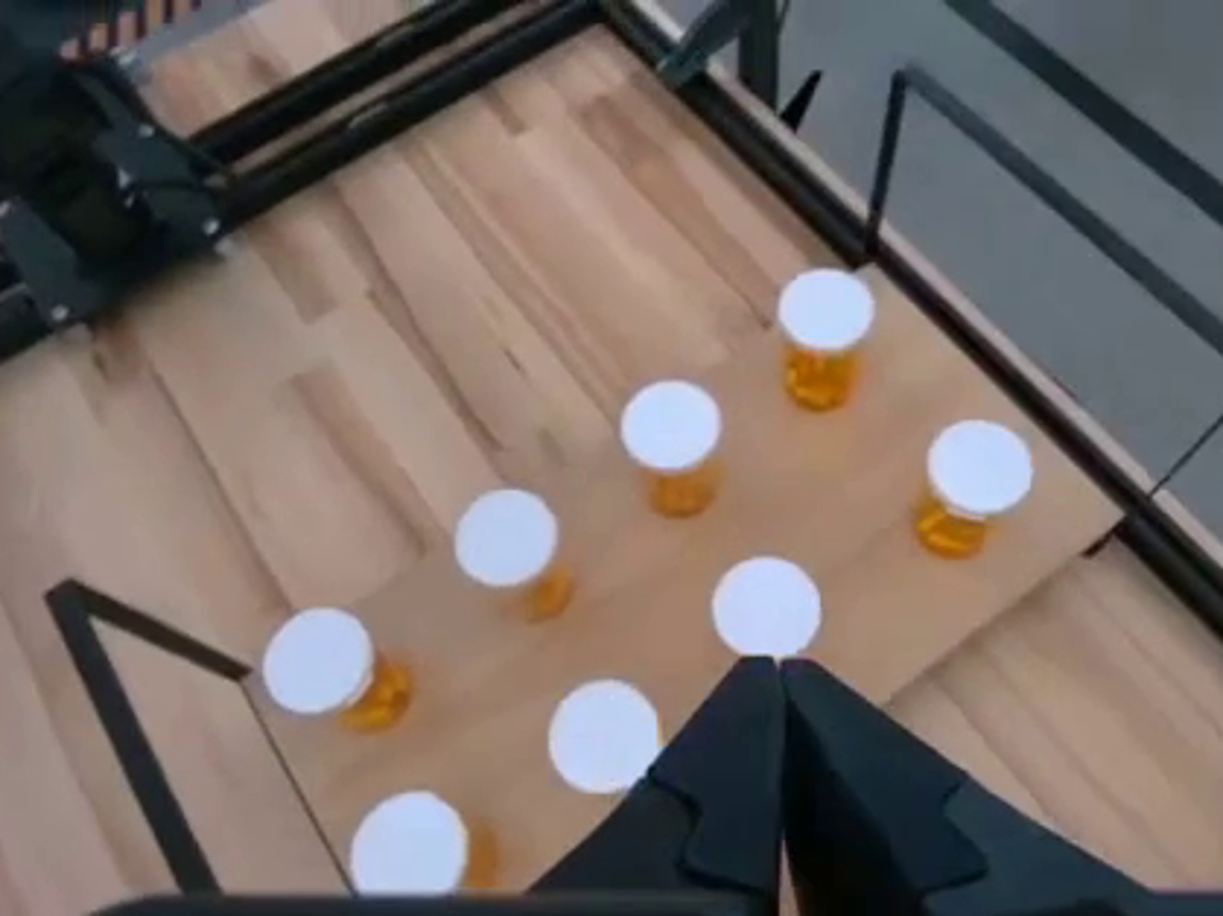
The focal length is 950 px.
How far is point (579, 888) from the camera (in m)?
0.058
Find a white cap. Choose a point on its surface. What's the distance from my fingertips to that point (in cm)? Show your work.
Where the fingertips would meet: at (789, 692), depth ~ 10.9 cm
White cap: at (316, 657), depth ~ 40.1 cm
Ahead = object depth - fingertip depth = 40.1 - 10.9 = 29.2 cm
Right of the fingertips ~ -17.1 cm
Down from the fingertips ~ 3.5 cm
Total distance = sqrt(ahead**2 + right**2 + down**2) = sqrt(29.2**2 + (-17.1)**2 + 3.5**2) = 34.0 cm
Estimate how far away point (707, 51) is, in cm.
63.5
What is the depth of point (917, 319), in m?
0.522
